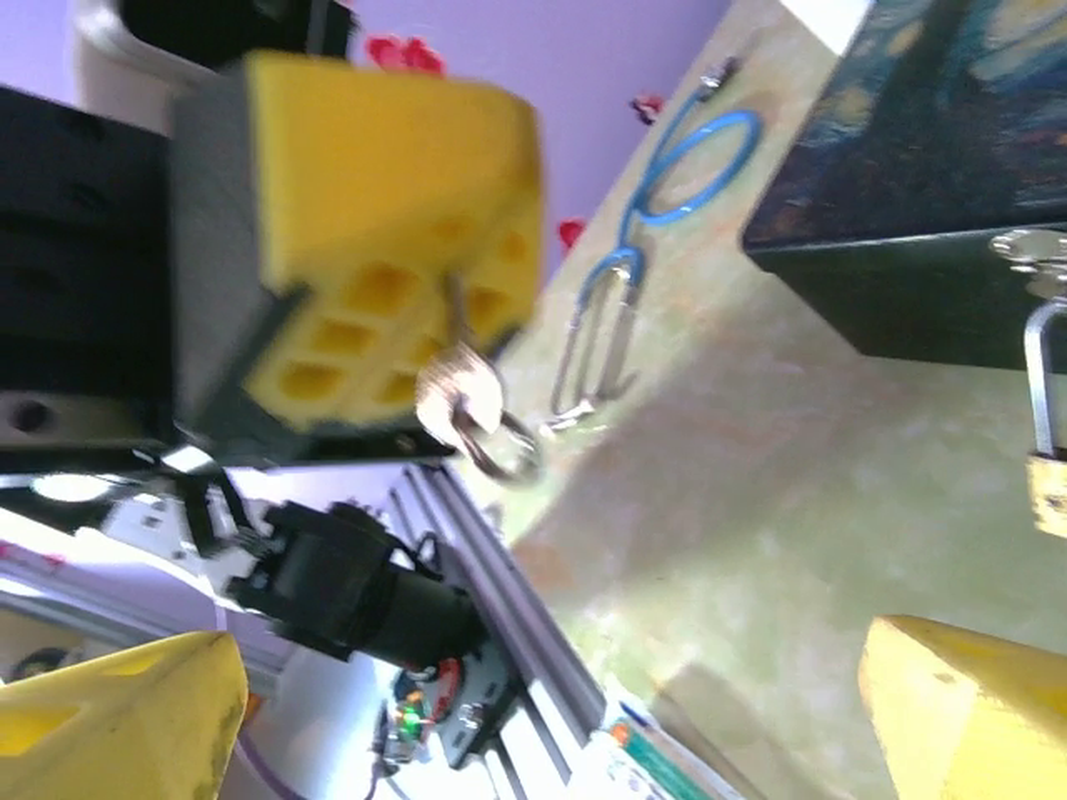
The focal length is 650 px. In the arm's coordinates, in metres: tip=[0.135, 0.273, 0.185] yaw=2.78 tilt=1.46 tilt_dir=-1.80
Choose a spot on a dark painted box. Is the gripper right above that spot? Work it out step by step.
Dark painted box: at (934, 185)
Going straight down, the gripper lands: below the picture
Gap right in the picture ≈ 0.097 m
Gap up in the picture ≈ 0.148 m
Picture right, in the arm's axes = (cos(yaw), sin(yaw)) = (cos(2.78), sin(2.78)) = (-0.935, 0.354)
Picture up, in the arm's axes = (-sin(yaw), cos(yaw)) = (-0.354, -0.935)
Move = gap right × picture right + gap up × picture up = 0.097 × (-0.935, 0.354) + 0.148 × (-0.354, -0.935) = (-0.143, -0.104) m
Goal = tip + move = (0.135, 0.273) + (-0.143, -0.104) = (-0.008, 0.169) m
Distance to move = √((-0.143)² + (-0.104)²) = 0.177 m
Lined up (within 0.02 m)? 0.177 ≥ 0.02, so no
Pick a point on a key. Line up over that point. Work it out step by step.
Key: at (459, 397)
Going straight down, the gripper lands: below the picture
Gap right in the picture ≈ -0.001 m
Gap up in the picture ≈ 0.048 m
Picture right, in the arm's axes = (cos(yaw), sin(yaw)) = (cos(2.78), sin(2.78)) = (-0.935, 0.354)
Picture up, in the arm's axes = (-sin(yaw), cos(yaw)) = (-0.354, -0.935)
Move = gap right × picture right + gap up × picture up = -0.001 × (-0.935, 0.354) + 0.048 × (-0.354, -0.935) = (-0.016, -0.045) m
Goal = tip + move = (0.135, 0.273) + (-0.016, -0.045) = (0.119, 0.228) m
Distance to move = √((-0.016)² + (-0.045)²) = 0.048 m
Lined up to begin with (within 0.02 m)? 0.048 ≥ 0.02, so no
